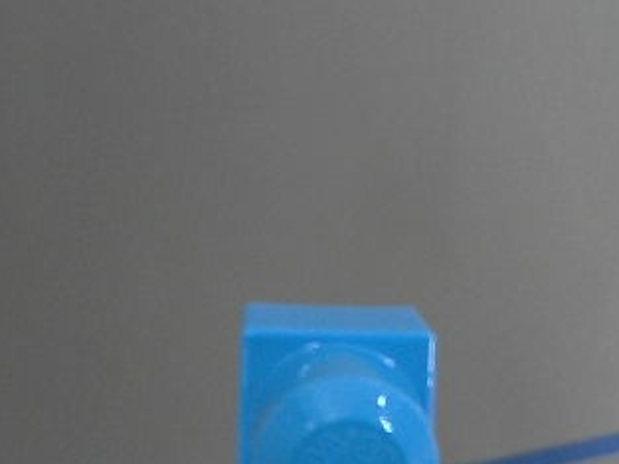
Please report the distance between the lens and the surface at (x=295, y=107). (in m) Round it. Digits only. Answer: 0.35
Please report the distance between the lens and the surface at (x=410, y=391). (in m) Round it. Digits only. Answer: 0.16
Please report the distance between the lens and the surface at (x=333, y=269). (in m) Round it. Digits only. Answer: 0.36
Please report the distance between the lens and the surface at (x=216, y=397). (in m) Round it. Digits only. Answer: 0.34
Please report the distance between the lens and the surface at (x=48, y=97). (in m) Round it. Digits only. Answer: 0.29
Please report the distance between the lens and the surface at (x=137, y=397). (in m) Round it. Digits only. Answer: 0.32
